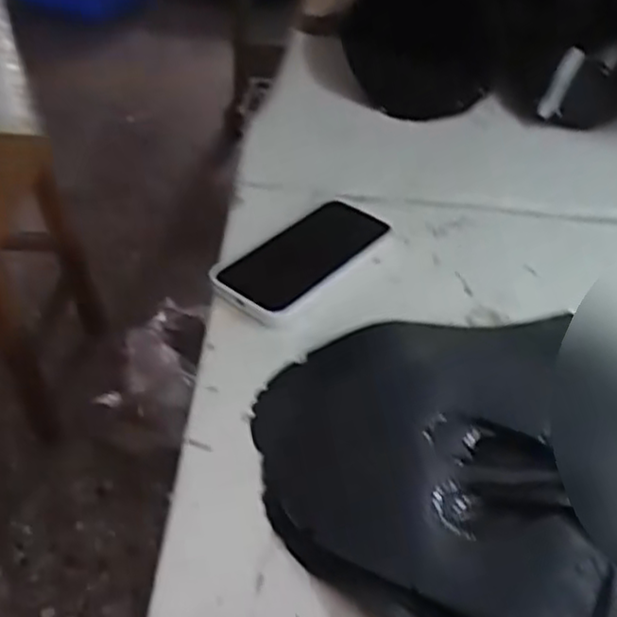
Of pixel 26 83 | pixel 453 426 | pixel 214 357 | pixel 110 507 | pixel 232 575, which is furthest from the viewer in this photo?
pixel 26 83

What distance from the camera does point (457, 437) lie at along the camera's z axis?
0.48 meters

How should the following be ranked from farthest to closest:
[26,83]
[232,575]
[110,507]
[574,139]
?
[26,83] > [110,507] > [574,139] > [232,575]

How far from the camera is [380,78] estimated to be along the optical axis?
111.1cm

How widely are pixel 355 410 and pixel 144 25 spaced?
2263mm

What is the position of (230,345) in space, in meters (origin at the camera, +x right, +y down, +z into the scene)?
(-0.058, 0.028, 0.544)

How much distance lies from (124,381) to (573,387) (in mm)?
1072

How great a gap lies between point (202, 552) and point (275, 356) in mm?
171

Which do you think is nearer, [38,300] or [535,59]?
[535,59]

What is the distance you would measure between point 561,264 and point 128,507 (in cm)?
88.5

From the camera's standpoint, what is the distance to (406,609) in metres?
0.38

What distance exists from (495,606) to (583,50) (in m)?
0.66

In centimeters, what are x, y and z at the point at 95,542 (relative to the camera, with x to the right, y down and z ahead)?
(-35.5, 39.2, 120.4)

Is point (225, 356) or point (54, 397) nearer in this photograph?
point (225, 356)

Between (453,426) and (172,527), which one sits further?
(453,426)

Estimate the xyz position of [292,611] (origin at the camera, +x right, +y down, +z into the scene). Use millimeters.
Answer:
(-9, 167, 396)

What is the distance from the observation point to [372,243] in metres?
0.64

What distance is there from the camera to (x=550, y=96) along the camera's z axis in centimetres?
82.4

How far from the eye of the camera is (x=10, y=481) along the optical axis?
51.97 inches

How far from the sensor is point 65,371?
4.759 feet

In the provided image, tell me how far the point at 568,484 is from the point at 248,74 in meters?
1.91

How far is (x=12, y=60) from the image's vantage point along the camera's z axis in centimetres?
250.5

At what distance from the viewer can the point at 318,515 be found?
42.5 centimetres
